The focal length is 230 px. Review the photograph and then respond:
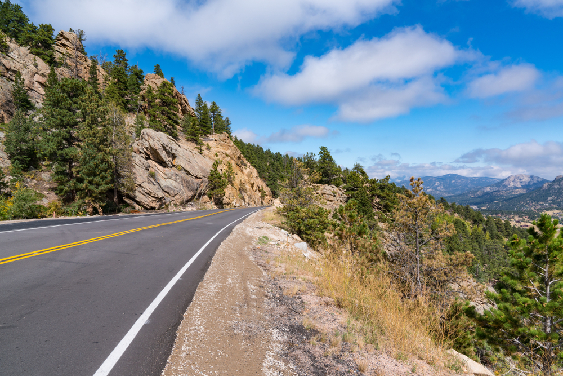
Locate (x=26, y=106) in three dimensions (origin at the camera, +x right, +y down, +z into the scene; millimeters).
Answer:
(-35369, -11309, 31359)

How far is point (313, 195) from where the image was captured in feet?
55.2

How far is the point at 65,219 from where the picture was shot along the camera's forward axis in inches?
565

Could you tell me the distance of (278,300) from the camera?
16.3 feet

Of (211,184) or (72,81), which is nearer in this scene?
(72,81)

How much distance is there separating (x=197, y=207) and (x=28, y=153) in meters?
18.5

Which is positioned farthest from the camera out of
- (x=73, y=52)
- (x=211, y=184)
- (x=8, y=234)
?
(x=73, y=52)

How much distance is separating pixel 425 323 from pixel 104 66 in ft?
273

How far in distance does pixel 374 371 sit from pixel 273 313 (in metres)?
1.91

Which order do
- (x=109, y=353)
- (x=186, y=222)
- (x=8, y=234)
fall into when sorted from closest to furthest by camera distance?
(x=109, y=353), (x=8, y=234), (x=186, y=222)

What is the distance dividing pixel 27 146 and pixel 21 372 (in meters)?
32.2

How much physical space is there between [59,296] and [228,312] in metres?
3.05

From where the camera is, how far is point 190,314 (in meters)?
3.92

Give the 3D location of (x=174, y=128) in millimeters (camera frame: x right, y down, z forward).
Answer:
(-21149, -11719, 44875)

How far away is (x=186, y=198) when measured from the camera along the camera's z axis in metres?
32.2

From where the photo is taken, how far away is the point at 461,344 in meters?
6.72

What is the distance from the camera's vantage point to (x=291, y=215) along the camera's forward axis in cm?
1477

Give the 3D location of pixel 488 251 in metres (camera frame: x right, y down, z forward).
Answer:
(68.26, 20.99, 74.69)

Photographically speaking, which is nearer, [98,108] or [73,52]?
[98,108]

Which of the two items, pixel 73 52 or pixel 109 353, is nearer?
pixel 109 353

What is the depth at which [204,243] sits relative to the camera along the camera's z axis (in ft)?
31.3

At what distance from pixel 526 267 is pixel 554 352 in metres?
2.26

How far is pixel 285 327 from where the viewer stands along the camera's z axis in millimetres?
3848
